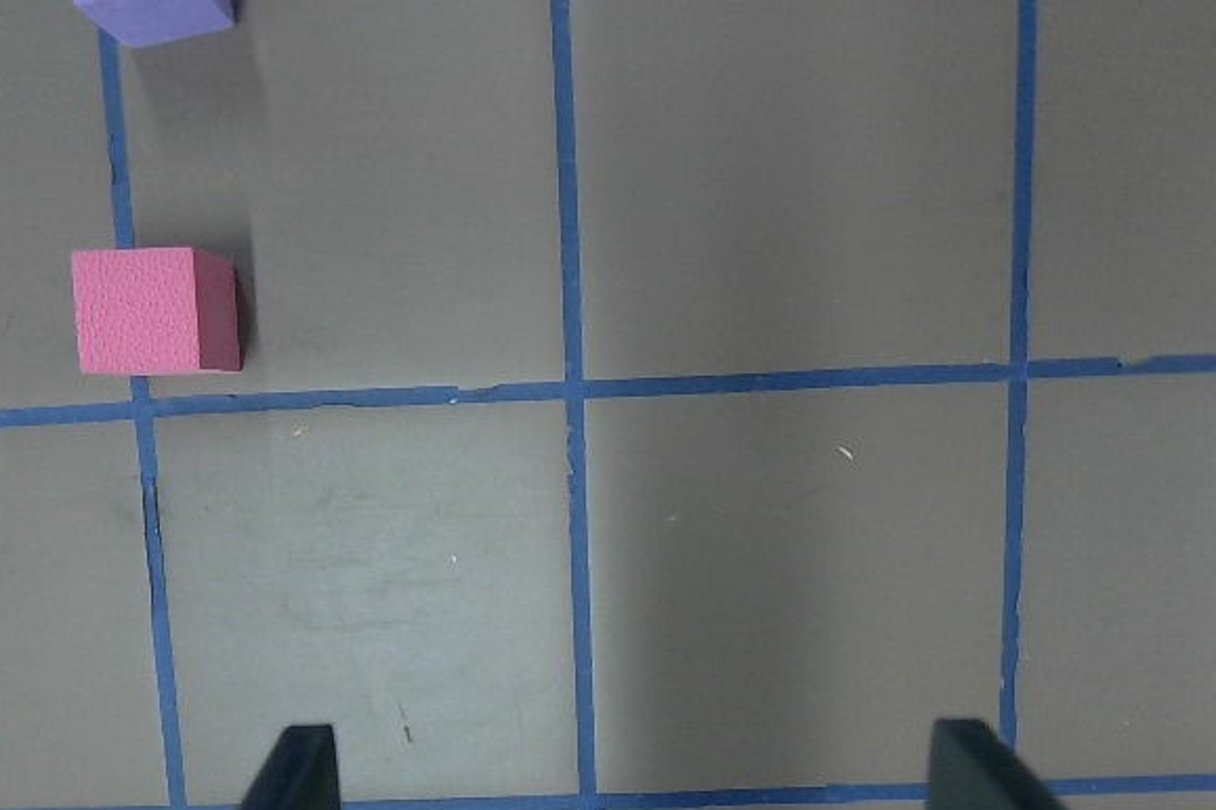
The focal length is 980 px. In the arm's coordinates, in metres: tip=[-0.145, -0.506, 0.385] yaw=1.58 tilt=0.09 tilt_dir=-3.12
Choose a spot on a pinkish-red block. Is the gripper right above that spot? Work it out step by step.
Pinkish-red block: at (154, 305)
Going straight down, the gripper lands at: (599, 490)
Offset right in the image ≈ -0.215 m
Offset up in the image ≈ 0.099 m
Image right, in the arm's axes = (cos(yaw), sin(yaw)) = (cos(1.58), sin(1.58)) = (-0.009, 1.000)
Image up, in the arm's axes = (-sin(yaw), cos(yaw)) = (-1.000, -0.009)
Move = offset right · image right + offset up · image up = -0.215 · (-0.009, 1.000) + 0.099 · (-1.000, -0.009) = (-0.097, -0.216) m
Target = tip + move = (-0.145, -0.506) + (-0.097, -0.216) = (-0.242, -0.722) m
Length of the move = √((-0.097)² + (-0.216)²) = 0.237 m
Lined up (within 0.02 m)? 0.237 ≥ 0.02, so no
